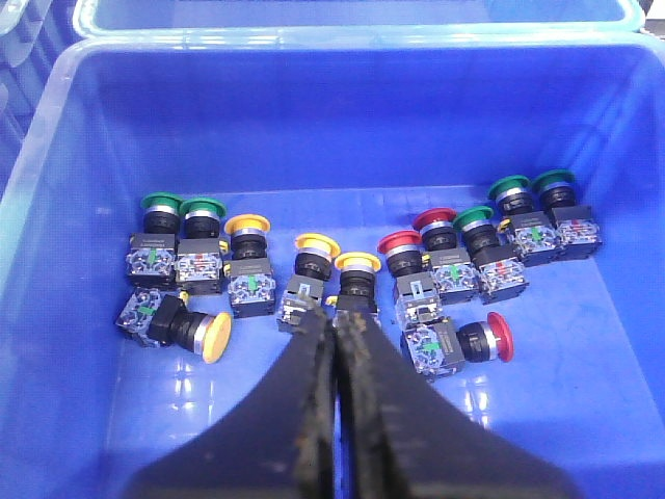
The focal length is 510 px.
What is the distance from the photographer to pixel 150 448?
1.154 ft

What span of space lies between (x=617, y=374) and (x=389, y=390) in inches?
15.44

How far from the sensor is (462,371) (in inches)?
15.48

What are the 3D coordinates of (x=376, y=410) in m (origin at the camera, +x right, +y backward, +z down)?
(0.006, -0.073, 0.026)

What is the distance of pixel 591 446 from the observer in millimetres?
368

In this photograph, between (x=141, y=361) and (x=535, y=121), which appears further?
(x=535, y=121)

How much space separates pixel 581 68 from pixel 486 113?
0.074 meters

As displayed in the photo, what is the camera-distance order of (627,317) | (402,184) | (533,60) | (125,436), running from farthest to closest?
1. (402,184)
2. (627,317)
3. (533,60)
4. (125,436)

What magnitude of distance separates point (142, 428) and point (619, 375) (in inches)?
13.97

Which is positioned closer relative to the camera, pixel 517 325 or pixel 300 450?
pixel 300 450

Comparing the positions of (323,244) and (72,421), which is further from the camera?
(323,244)

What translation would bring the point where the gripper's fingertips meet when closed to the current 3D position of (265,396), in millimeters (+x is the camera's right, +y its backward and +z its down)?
(-10, 40, -8)

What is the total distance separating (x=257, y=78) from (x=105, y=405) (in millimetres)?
250

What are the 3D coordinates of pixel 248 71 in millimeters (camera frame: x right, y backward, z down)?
(-60, -362, -110)

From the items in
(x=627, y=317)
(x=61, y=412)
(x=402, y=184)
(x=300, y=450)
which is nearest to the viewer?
(x=300, y=450)

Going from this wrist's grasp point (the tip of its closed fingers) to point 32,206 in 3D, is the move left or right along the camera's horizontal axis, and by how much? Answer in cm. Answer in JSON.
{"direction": "left", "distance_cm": 15.8}

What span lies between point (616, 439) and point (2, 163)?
1.529 feet

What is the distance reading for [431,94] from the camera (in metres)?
0.395

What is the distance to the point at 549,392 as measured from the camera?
1.274 ft

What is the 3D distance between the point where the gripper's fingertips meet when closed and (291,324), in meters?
0.272

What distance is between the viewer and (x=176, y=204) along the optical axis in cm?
43.0

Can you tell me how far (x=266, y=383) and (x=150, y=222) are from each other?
36.5 cm

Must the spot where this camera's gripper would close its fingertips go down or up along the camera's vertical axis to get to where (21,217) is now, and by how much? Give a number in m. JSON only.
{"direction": "up", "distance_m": 0.038}

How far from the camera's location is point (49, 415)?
10.87 inches

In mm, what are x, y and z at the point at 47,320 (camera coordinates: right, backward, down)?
(-155, -279, 50)

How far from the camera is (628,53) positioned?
382 millimetres

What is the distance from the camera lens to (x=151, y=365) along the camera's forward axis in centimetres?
38.2
